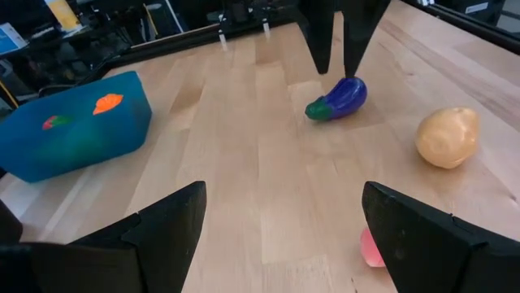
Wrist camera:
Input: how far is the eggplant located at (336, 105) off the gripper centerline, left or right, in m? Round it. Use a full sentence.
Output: The arm's lateral step to align the jaws with the eggplant located at (336, 105) is 0.07 m to the right.
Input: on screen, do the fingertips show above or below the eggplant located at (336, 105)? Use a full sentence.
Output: In the photo, the fingertips are below the eggplant located at (336, 105).
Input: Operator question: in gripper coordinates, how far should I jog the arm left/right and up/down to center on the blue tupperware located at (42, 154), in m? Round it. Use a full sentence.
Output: The in-plane displacement from the gripper axis to the blue tupperware located at (42, 154) amounts to 0.28 m to the left and 0.06 m down.
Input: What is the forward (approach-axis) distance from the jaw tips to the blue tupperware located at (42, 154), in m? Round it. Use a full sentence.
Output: Along the gripper's pointing direction, the blue tupperware located at (42, 154) lies ahead of the fingertips by 0.20 m.
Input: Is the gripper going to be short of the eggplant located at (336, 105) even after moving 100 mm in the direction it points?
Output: yes
